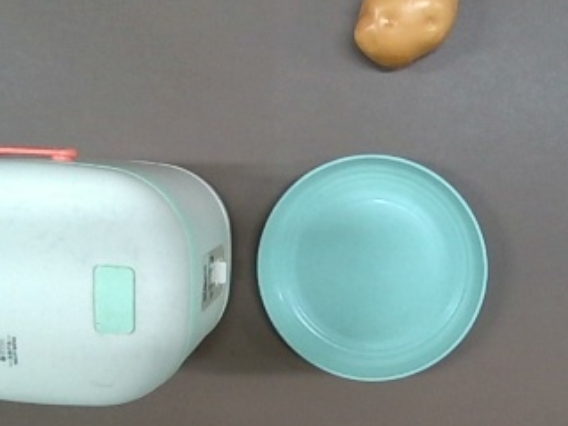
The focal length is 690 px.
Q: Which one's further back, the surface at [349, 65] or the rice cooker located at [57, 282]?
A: the surface at [349, 65]
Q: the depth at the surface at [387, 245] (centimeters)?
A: 59.7 centimeters
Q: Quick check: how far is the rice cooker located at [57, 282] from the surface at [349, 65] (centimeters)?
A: 29.5 centimeters
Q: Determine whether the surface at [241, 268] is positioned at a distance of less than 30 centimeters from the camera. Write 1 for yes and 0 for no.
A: 0
